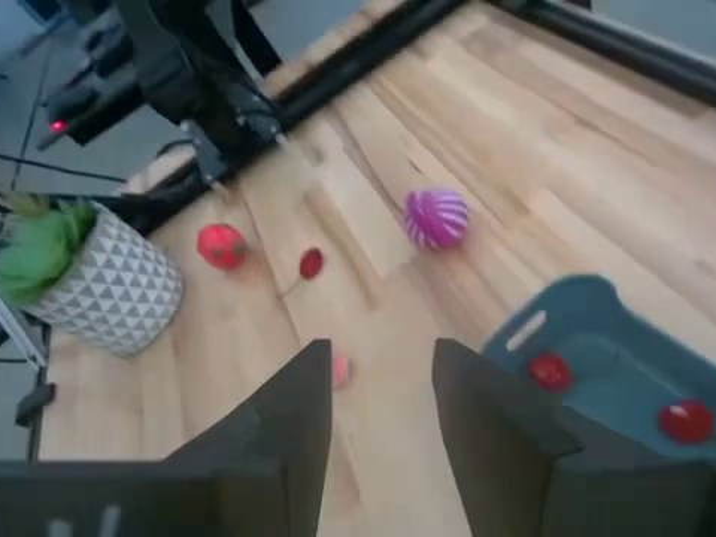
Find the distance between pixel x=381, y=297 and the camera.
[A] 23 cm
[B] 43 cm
B
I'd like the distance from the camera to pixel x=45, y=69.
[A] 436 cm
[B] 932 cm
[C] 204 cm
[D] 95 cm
A
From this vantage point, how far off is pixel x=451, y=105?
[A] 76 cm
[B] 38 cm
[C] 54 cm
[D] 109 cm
C
